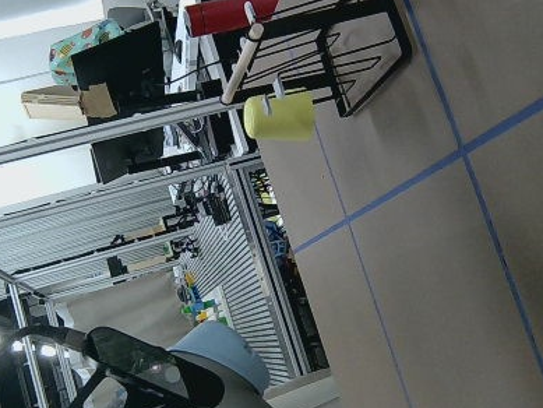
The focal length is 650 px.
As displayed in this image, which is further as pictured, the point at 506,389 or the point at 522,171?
the point at 506,389

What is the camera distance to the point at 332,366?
141.2cm

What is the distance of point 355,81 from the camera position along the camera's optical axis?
920 millimetres

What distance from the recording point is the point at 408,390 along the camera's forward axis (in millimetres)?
1043

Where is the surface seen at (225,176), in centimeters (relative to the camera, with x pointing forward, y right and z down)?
(213.1, -15.3, -9.0)

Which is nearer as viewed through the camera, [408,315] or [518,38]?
[518,38]

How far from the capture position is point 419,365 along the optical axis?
97.8 centimetres

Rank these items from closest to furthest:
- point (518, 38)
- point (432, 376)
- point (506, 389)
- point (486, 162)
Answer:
point (518, 38)
point (486, 162)
point (506, 389)
point (432, 376)

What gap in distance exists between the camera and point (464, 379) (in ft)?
2.824

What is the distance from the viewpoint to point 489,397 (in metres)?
0.809

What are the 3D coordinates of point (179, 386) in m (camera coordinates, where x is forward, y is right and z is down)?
(0.399, -0.058, 0.114)

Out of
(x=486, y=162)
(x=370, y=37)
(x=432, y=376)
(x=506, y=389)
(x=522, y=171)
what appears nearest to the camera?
(x=522, y=171)

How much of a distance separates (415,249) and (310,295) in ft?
1.855

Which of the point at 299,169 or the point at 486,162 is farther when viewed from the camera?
the point at 299,169

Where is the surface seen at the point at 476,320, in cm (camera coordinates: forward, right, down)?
(79.1, 24.6, 14.0)

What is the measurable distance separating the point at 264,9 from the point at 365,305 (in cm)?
62.0

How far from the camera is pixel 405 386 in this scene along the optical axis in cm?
105.0

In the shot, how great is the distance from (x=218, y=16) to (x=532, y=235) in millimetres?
865

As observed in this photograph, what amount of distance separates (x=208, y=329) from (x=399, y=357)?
0.561 meters

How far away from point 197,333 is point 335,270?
691 mm

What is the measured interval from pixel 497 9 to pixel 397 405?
719mm

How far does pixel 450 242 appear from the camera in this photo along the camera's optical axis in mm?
801

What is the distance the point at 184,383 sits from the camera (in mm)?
401
